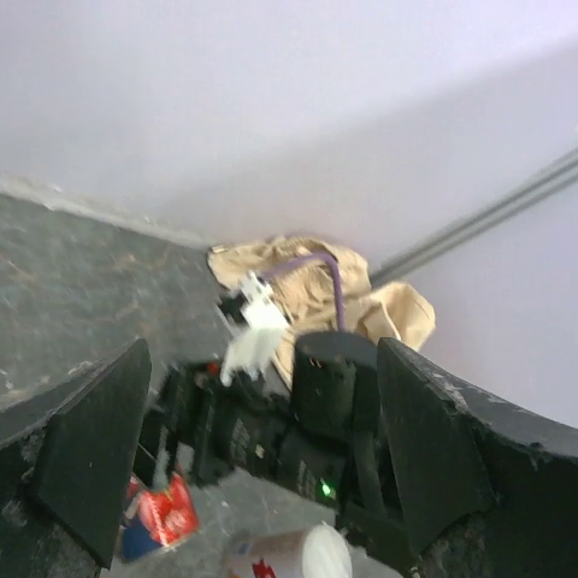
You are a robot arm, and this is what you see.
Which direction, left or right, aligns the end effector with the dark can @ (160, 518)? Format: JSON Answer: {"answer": "left"}
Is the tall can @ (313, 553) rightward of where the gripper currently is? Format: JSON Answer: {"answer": true}
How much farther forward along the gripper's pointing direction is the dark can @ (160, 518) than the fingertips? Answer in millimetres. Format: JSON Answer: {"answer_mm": 20}
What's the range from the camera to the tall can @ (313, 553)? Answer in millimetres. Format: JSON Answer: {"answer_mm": 416}
